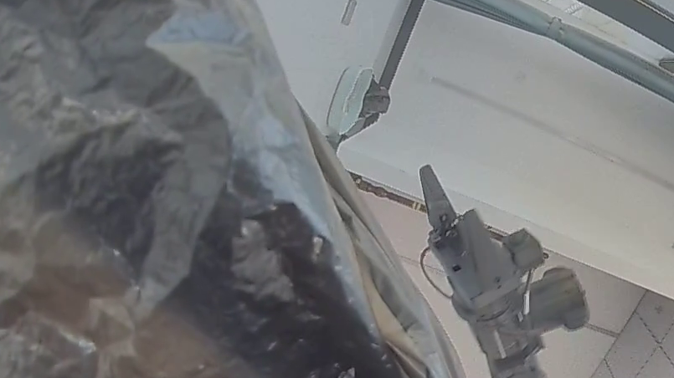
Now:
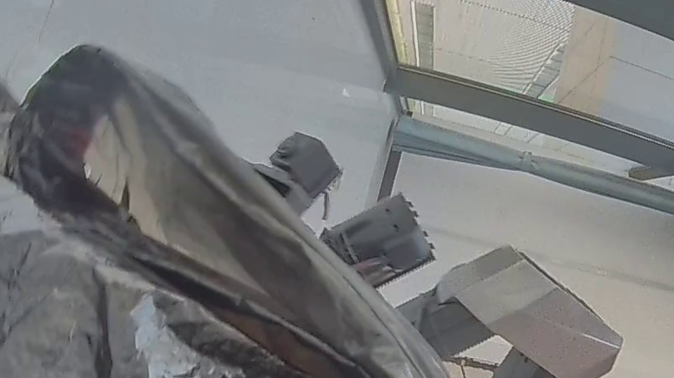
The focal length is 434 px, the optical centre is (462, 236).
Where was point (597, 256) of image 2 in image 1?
[610, 141]
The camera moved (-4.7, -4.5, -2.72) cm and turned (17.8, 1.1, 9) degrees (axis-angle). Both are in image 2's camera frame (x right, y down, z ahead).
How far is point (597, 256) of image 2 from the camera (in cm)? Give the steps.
Same point in image 1: (610, 141)
Lens distortion: small
Corrected for the turn = (610, 141) rotated by (-17.8, -1.1, -9) degrees = (591, 256)
Shift in x = 591 - 597 = -6 px, too small to triangulate
Estimated depth: about 385.2 cm
